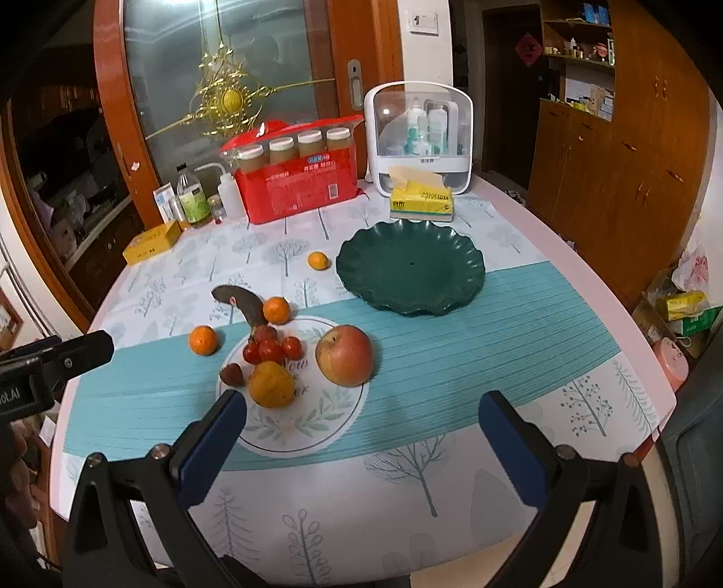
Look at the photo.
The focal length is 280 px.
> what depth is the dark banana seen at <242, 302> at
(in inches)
15.6 inches
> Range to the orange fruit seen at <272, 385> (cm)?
27.5 centimetres
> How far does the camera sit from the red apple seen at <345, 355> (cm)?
28.8 centimetres
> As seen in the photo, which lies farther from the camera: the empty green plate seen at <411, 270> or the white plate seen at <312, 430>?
the empty green plate
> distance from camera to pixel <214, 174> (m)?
0.635 metres
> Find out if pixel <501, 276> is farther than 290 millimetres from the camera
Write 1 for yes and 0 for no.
1
